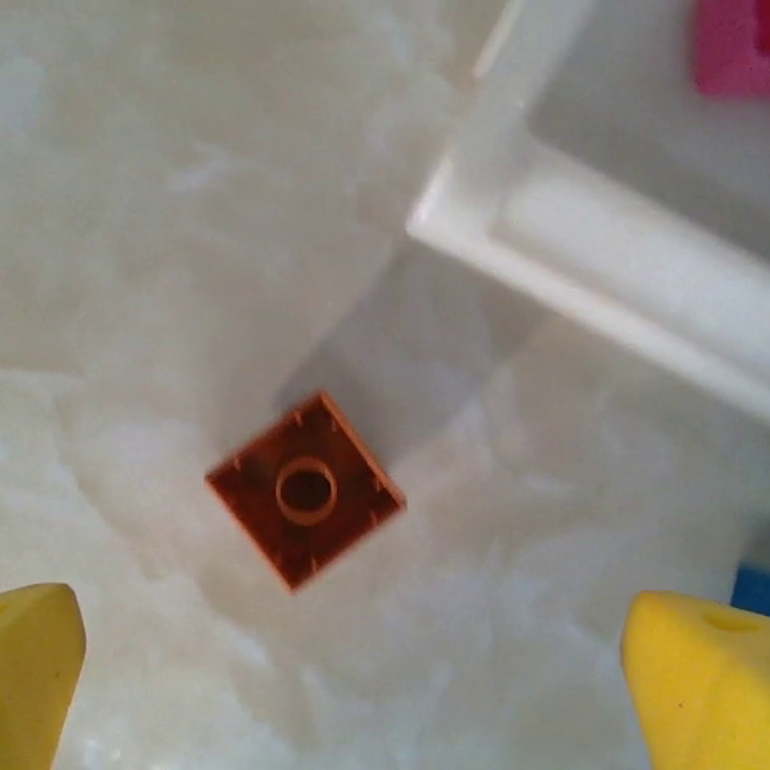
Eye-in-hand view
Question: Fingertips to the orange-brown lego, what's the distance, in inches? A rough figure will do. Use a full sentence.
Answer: The straight-line distance between the gripper tips and the orange-brown lego is 2in.

